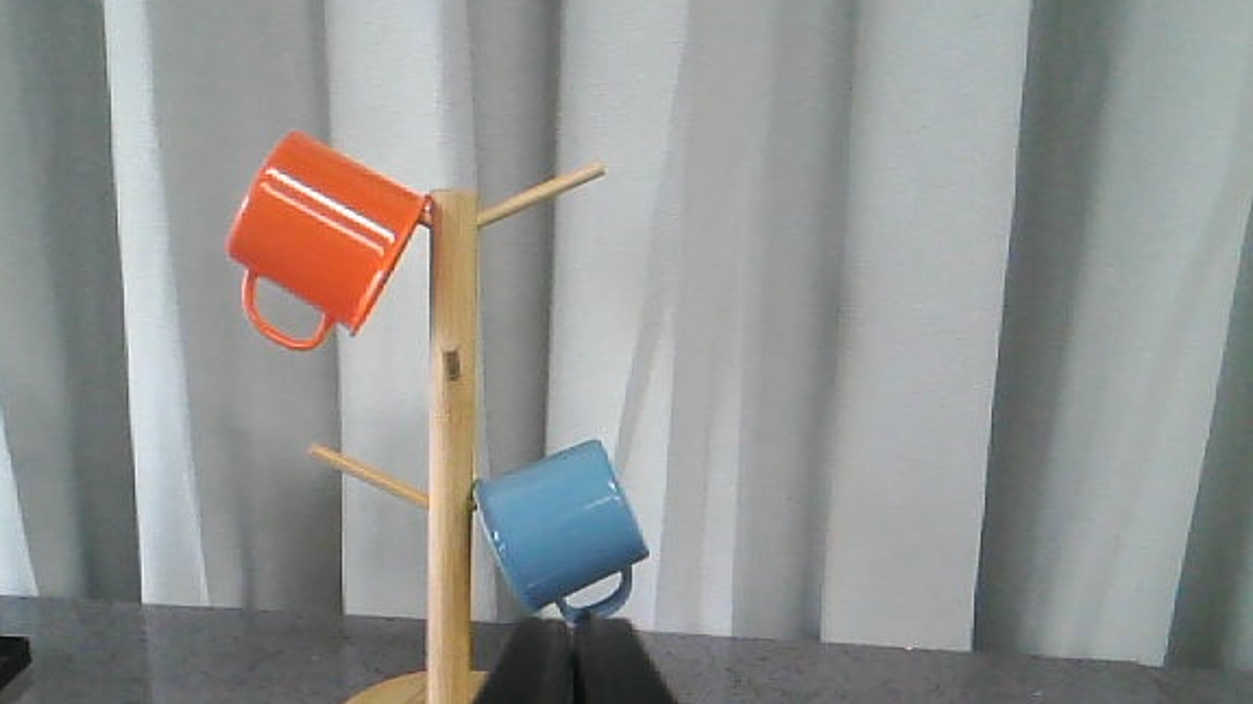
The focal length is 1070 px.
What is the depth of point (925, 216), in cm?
61.1
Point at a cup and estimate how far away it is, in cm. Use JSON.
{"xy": [323, 227], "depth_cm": 45.7}
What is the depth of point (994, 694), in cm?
64.6
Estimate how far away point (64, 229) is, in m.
0.67
